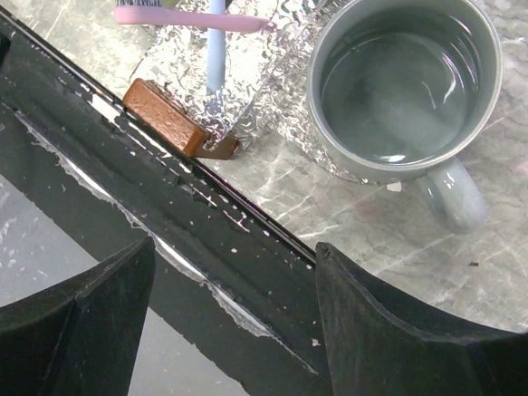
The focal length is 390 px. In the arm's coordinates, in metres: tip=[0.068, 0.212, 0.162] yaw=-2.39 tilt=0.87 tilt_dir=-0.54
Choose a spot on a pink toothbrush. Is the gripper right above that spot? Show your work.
Pink toothbrush: pixel (131, 14)
Where the gripper would land: (304, 214)
Gap right in the picture ~ -0.022 m
Gap up in the picture ~ 0.076 m
Picture right, in the arm's axes = (cos(yaw), sin(yaw)) = (cos(-2.39), sin(-2.39)) = (-0.731, -0.683)
Picture up, in the arm's axes = (-sin(yaw), cos(yaw)) = (0.683, -0.731)
Move = gap right * picture right + gap up * picture up = -0.022 * (-0.731, -0.683) + 0.076 * (0.683, -0.731) = (0.068, -0.041) m
Target = tip + move = (0.068, 0.212) + (0.068, -0.041) = (0.136, 0.171) m
Length of the move = sqrt(0.068**2 + (-0.041)**2) = 0.079 m
Lined up (within 0.02 m)? 0.079 >= 0.02, so no
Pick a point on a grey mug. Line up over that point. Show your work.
Grey mug: pixel (404, 75)
Where the gripper would land: (304, 214)
Gap right in the picture ~ 0.068 m
Gap up in the picture ~ 0.094 m
Picture right, in the arm's axes = (cos(yaw), sin(yaw)) = (cos(-2.39), sin(-2.39)) = (-0.731, -0.683)
Picture up, in the arm's axes = (-sin(yaw), cos(yaw)) = (0.683, -0.731)
Move = gap right * picture right + gap up * picture up = 0.068 * (-0.731, -0.683) + 0.094 * (0.683, -0.731) = (0.014, -0.115) m
Target = tip + move = (0.068, 0.212) + (0.014, -0.115) = (0.082, 0.097) m
Length of the move = sqrt(0.014**2 + (-0.115)**2) = 0.116 m
Lined up already (within 0.02 m)? 0.116 >= 0.02, so no
